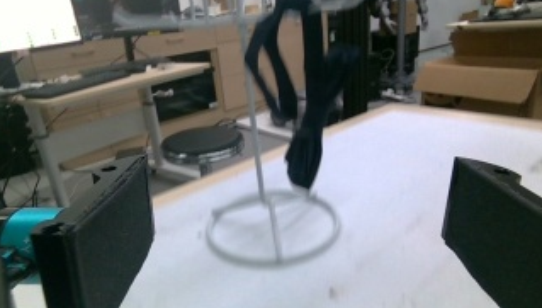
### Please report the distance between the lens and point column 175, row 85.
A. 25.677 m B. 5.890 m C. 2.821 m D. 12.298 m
C

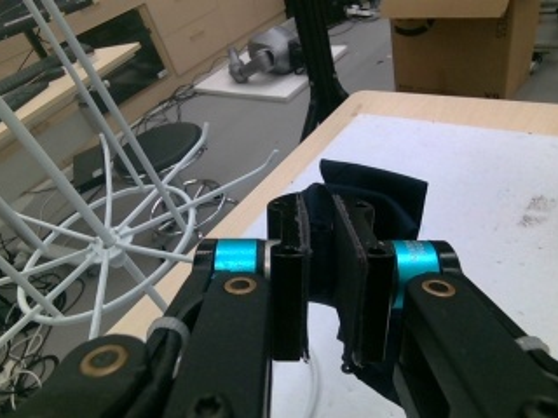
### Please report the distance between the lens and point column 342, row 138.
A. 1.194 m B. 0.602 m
B

